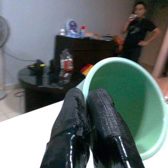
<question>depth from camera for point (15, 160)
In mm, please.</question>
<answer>It's 261 millimeters away.</answer>
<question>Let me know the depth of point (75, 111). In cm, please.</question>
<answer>6.6 centimeters or so.</answer>
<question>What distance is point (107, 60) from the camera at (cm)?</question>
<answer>The camera is 11.2 centimeters from point (107, 60).</answer>
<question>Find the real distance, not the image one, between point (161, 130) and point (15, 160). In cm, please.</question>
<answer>~26.3 centimeters</answer>
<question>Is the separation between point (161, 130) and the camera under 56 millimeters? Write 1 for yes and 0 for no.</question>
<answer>0</answer>
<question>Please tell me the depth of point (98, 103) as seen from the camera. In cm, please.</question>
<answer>Close to 7.5 centimeters.</answer>
